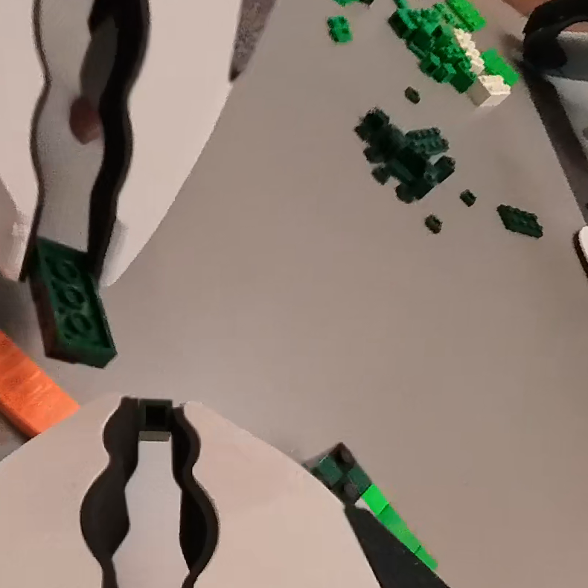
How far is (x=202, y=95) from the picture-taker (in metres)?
0.151

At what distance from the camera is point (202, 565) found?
0.077 metres

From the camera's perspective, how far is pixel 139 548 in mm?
143

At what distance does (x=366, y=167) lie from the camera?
1.118 ft

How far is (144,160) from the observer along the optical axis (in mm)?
145

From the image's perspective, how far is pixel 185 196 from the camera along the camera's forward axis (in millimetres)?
240
